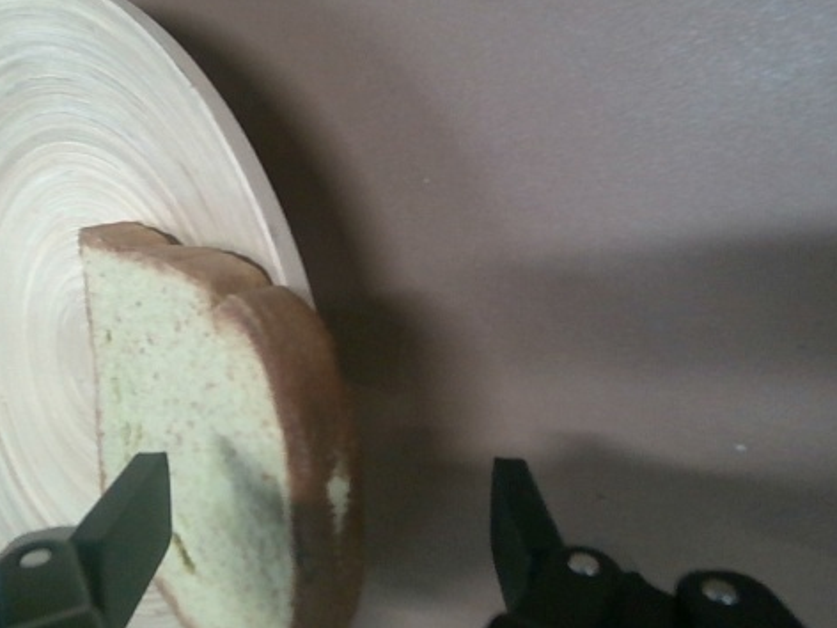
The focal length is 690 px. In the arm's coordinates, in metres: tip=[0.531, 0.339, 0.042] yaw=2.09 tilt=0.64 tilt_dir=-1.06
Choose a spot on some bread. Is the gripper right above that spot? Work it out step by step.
Bread: pixel (226, 431)
Where the gripper would land: (335, 486)
Gap right in the picture ≈ -0.028 m
Gap up in the picture ≈ 0.010 m
Picture right, in the arm's axes = (cos(yaw), sin(yaw)) = (cos(2.09), sin(2.09)) = (-0.496, 0.868)
Picture up, in the arm's axes = (-sin(yaw), cos(yaw)) = (-0.868, -0.496)
Move = gap right × picture right + gap up × picture up = -0.028 × (-0.496, 0.868) + 0.010 × (-0.868, -0.496) = (0.005, -0.029) m
New position = tip + move = (0.531, 0.339) + (0.005, -0.029) = (0.536, 0.310) m
Distance to move = √(0.005² + (-0.029)²) = 0.029 m
Lined up (within 0.02 m)? 0.029 ≥ 0.02, so no
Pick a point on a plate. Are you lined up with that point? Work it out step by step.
Plate: pixel (6, 252)
Where the gripper would land: (335, 486)
Gap right in the picture ≈ -0.221 m
Gap up in the picture ≈ 0.037 m
Picture right, in the arm's axes = (cos(yaw), sin(yaw)) = (cos(2.09), sin(2.09)) = (-0.496, 0.868)
Picture up, in the arm's axes = (-sin(yaw), cos(yaw)) = (-0.868, -0.496)
Move = gap right × picture right + gap up × picture up = -0.221 × (-0.496, 0.868) + 0.037 × (-0.868, -0.496) = (0.078, -0.210) m
New position = tip + move = (0.531, 0.339) + (0.078, -0.210) = (0.609, 0.129) m
Distance to move = √(0.078² + (-0.210)²) = 0.224 m
Lined up (within 0.02 m)? 0.224 ≥ 0.02, so no
